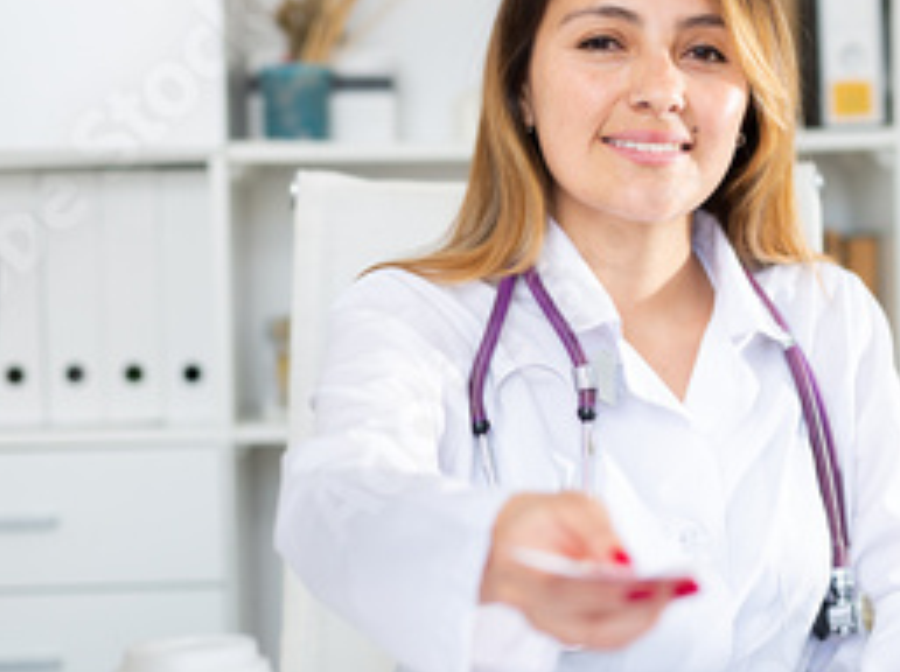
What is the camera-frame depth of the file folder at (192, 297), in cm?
261.7
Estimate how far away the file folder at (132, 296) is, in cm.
260.2
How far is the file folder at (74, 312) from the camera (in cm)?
258.6
